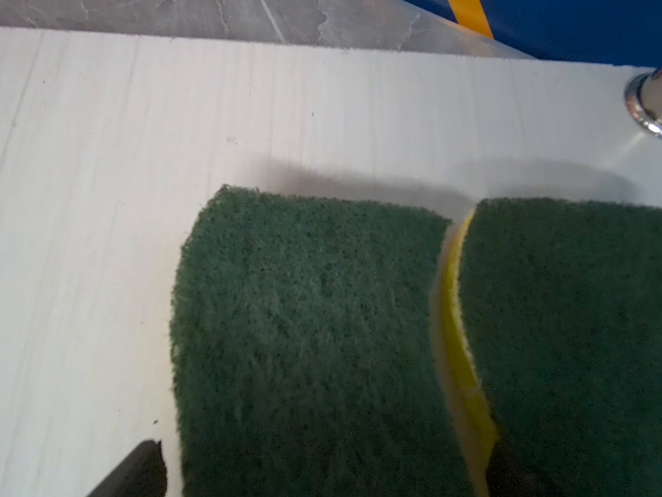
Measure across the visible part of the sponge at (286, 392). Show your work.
Real span ≈ 6.3 cm
Opposite edges: (175, 393), (440, 391)
Span in the image = √((440 − 175)² + (393 − 391)²) = 265 px
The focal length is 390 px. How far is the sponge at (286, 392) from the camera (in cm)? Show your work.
Distance from the camera = focal length × real span / span in the image = 390 × 6.3 / 265 = 9.3 cm
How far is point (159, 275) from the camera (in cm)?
12.5
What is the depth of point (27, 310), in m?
0.118
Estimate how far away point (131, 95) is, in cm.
14.6
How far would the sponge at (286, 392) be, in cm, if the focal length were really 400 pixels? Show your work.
Distance from the camera = focal length × real span / span in the image = 400 × 6.3 / 265 = 9.5 cm
